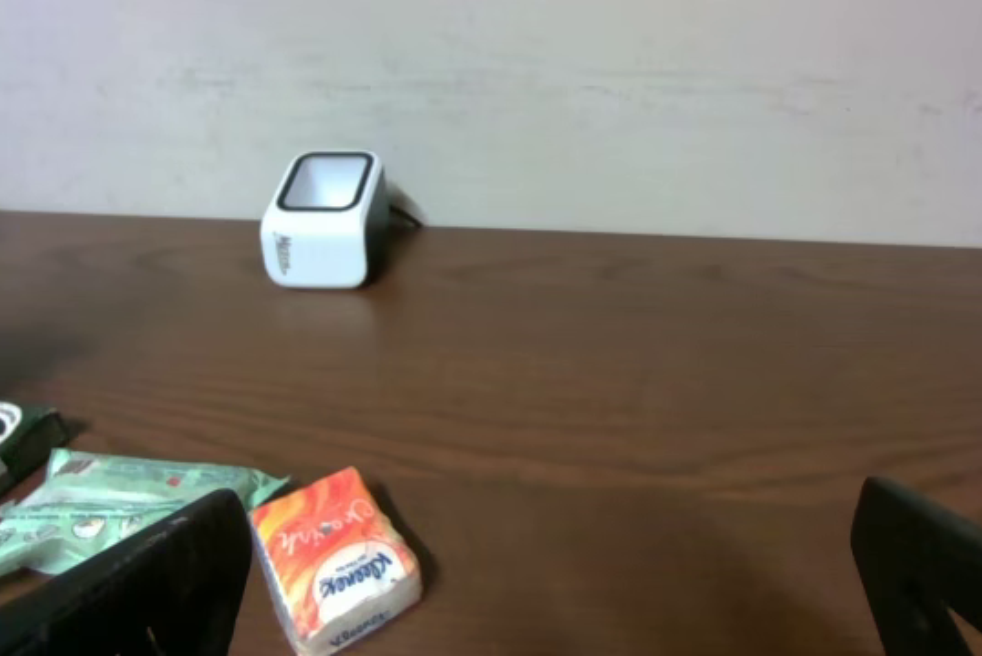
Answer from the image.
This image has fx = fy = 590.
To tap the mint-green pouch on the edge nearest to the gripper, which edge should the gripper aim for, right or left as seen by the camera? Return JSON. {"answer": "right"}
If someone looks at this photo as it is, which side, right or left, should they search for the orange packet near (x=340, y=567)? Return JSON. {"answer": "left"}
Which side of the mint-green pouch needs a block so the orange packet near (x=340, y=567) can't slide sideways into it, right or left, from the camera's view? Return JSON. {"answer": "right"}
